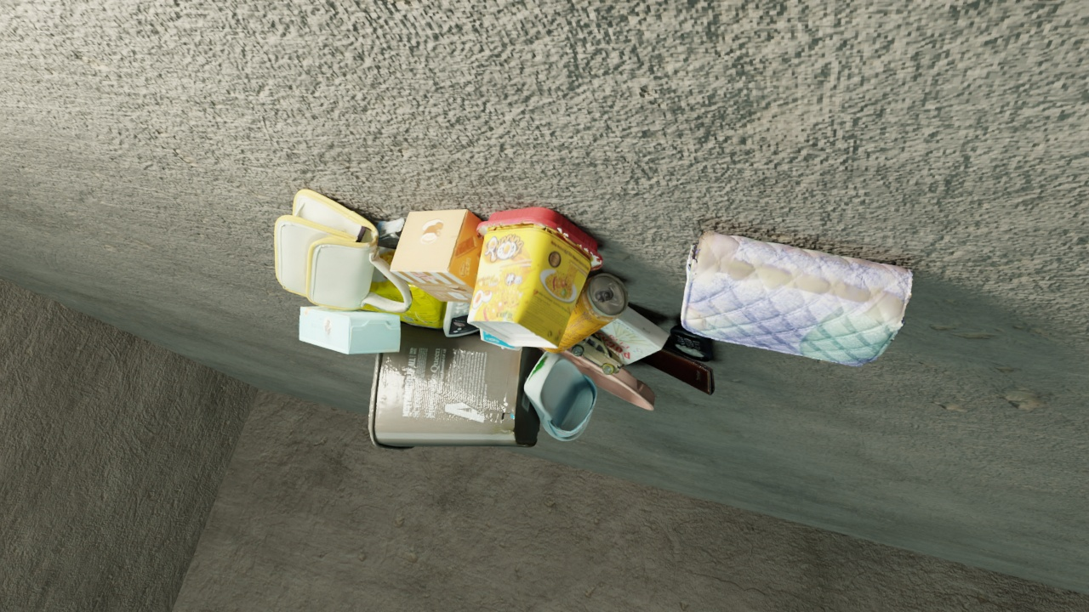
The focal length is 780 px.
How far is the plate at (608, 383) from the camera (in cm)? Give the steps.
Opposite edges: (562, 352), (654, 400)
Real span across the line of sight ≈ 16.1 cm
Span in the image = √((654 - 562)² + (400 - 352)²) = 104 px
Distance = focal length · real span / span in the image = 780 · 16.1 / 104 = 120.8 cm
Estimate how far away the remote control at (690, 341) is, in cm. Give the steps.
Opposite edges: (669, 334), (713, 354)
Real span across the line of sight ≈ 6.4 cm
Span in the image = √((713 - 669)² + (354 - 334)²) = 48 px
Distance = focal length · real span / span in the image = 780 · 6.4 / 48 = 104.0 cm
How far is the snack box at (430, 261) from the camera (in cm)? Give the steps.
Opposite edges: (441, 210), (442, 300)
Real span across the line of sight ≈ 10.5 cm
Span in the image = √((442 - 441)² + (300 - 210)²) = 90 px
Distance = focal length · real span / span in the image = 780 · 10.5 / 90 = 91.0 cm
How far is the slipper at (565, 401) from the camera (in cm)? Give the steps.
Opposite edges: (530, 373), (588, 424)
Real span across the line of sight ≈ 11.8 cm
Span in the image = √((588 - 530)² + (424 - 373)²) = 77 px
Distance = focal length · real span / span in the image = 780 · 11.8 / 77 = 119.5 cm
